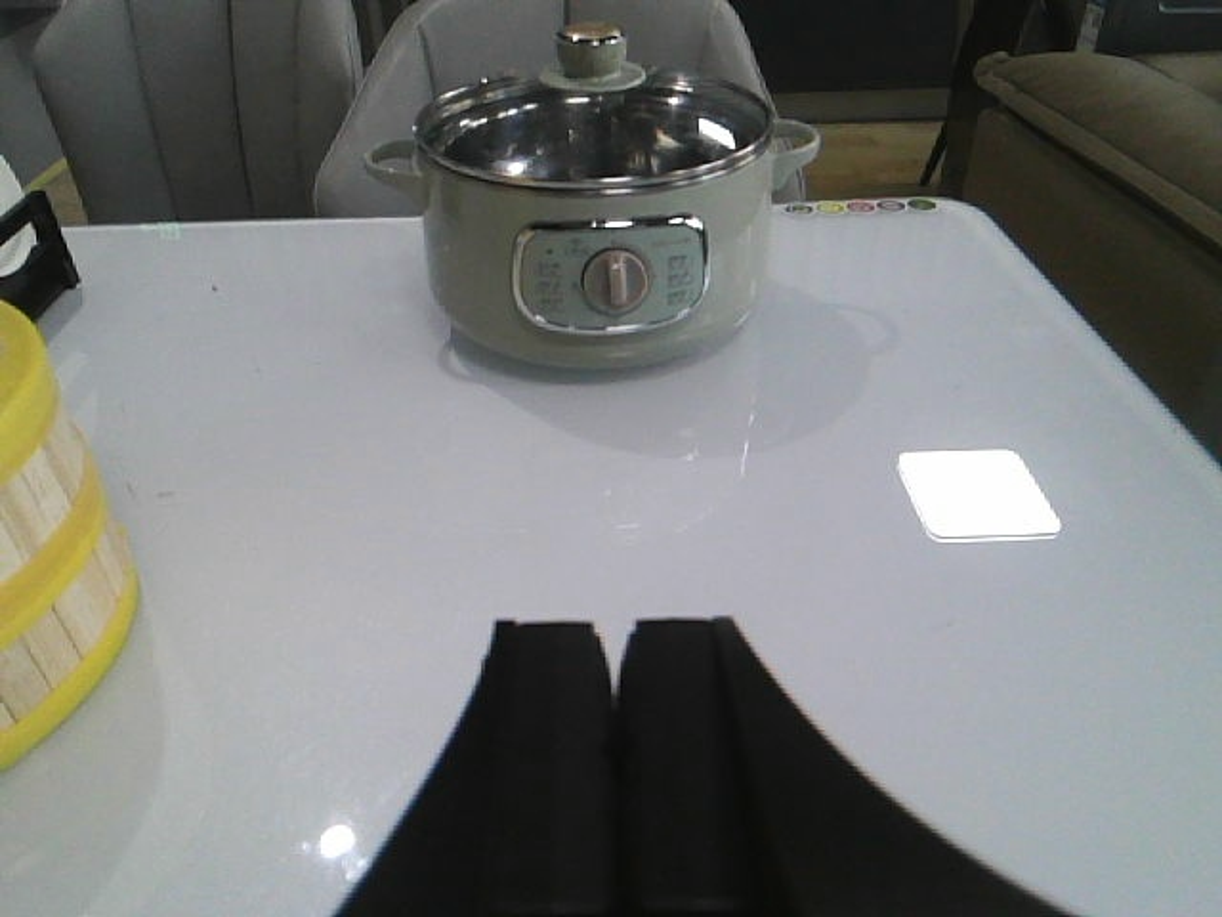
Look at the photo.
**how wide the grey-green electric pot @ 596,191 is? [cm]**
25.4cm

